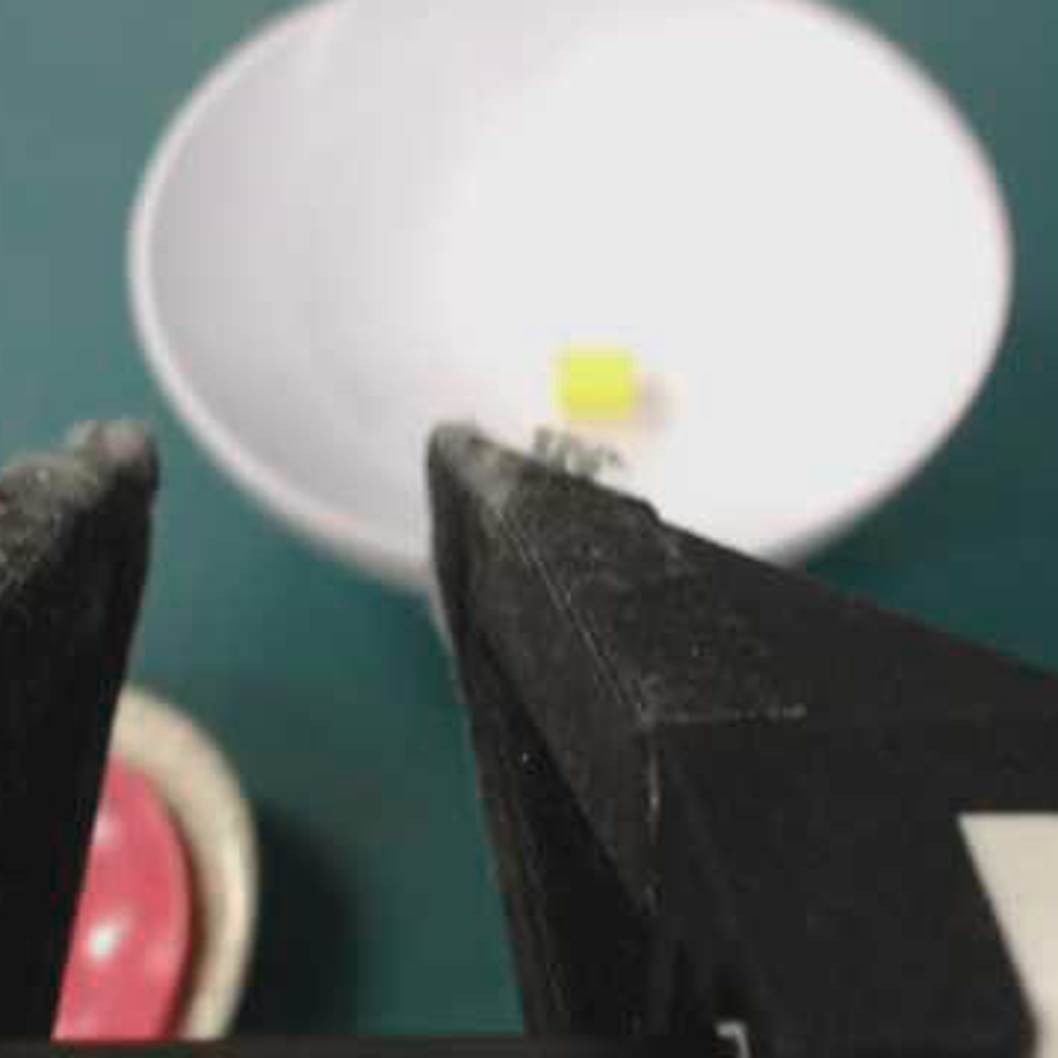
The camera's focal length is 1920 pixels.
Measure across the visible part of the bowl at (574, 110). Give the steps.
Physical size ~ 15.1 cm
Edge pixels: (132, 300), (1006, 217)
Apparent size = sqrt((1006 - 132)**2 + (300 - 217)**2) = 878 px
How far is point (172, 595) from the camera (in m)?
0.370
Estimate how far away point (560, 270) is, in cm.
40.4
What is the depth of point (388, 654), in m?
0.358
